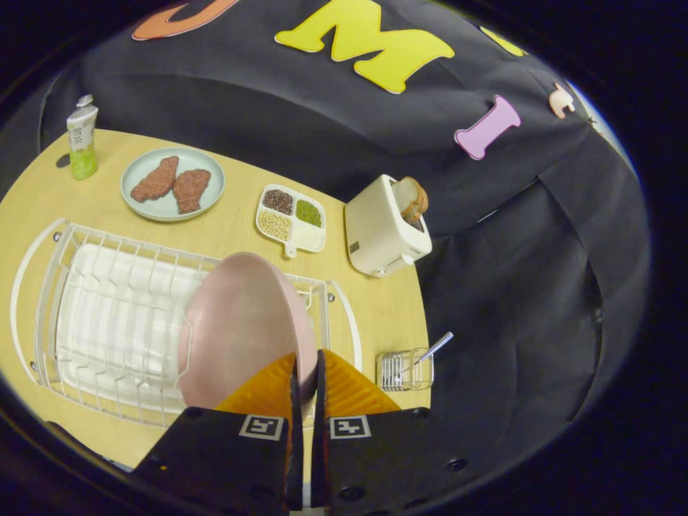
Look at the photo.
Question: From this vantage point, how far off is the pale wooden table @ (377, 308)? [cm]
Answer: The camera is 54.6 cm from the pale wooden table @ (377, 308).

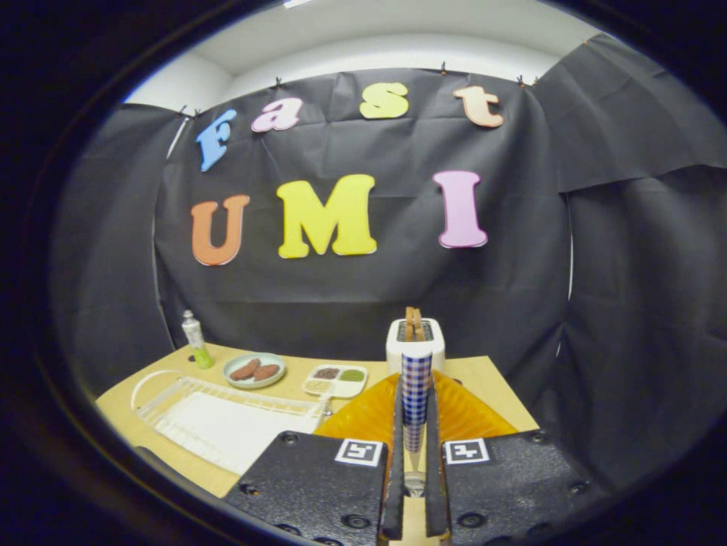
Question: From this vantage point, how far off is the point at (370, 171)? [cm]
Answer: The camera is 77.4 cm from the point at (370, 171).

